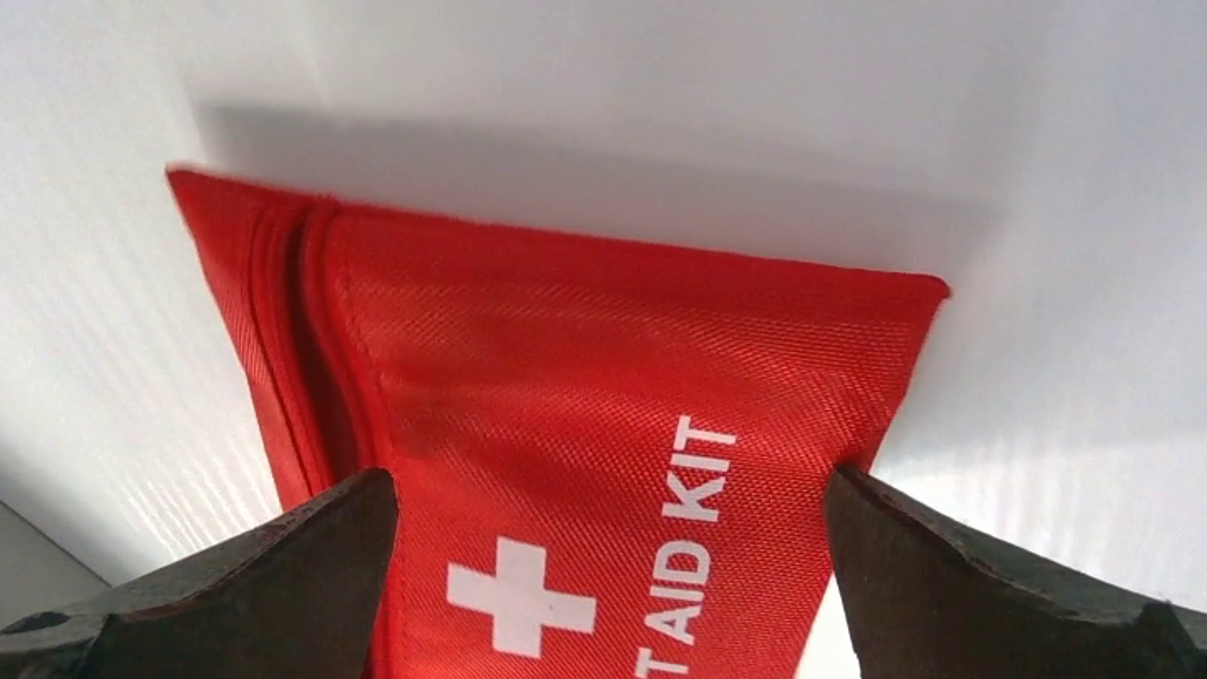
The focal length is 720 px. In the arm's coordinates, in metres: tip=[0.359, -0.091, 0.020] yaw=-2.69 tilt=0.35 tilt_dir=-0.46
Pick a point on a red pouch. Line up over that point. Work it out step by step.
Red pouch: at (608, 397)
Going straight down, the gripper lands at: (608, 480)
Error right in the picture ≈ 0.000 m
Error up in the picture ≈ 0.020 m
Picture right, in the arm's axes = (cos(yaw), sin(yaw)) = (cos(-2.69), sin(-2.69)) = (-0.900, -0.436)
Picture up, in the arm's axes = (-sin(yaw), cos(yaw)) = (0.436, -0.900)
Move = error right × picture right + error up × picture up = 0.000 × (-0.900, -0.436) + 0.020 × (0.436, -0.900) = (0.009, -0.018) m
Target = tip + move = (0.359, -0.091) + (0.009, -0.018) = (0.368, -0.109) m
Length of the move = √(0.009² + (-0.018)²) = 0.02012 m
Lined up before the move (within 0.02 m)? 0.02012 ≥ 0.02, so no
